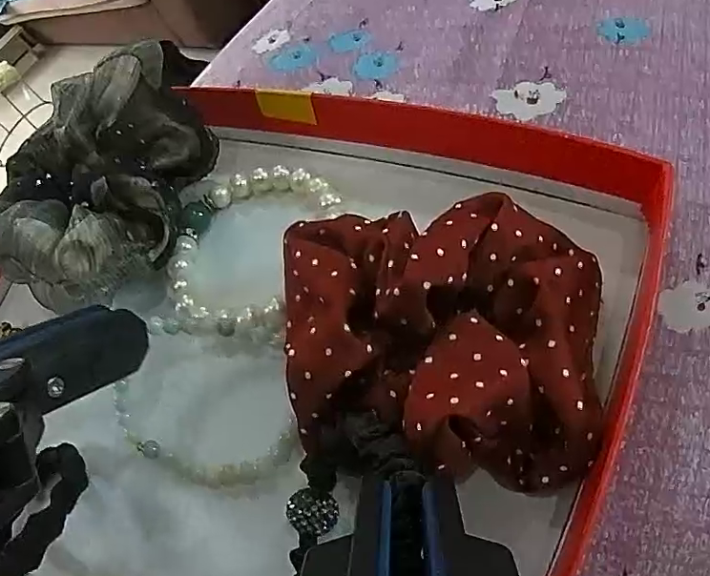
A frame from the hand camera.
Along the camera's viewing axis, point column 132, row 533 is 16.8 centimetres out.
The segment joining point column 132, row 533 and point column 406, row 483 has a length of 10.3 centimetres.
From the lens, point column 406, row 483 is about 12.0 centimetres away.
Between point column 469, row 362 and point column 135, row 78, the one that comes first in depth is point column 469, row 362.
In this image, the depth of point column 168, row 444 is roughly 17.8 centimetres.
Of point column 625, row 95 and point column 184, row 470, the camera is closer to point column 184, row 470.
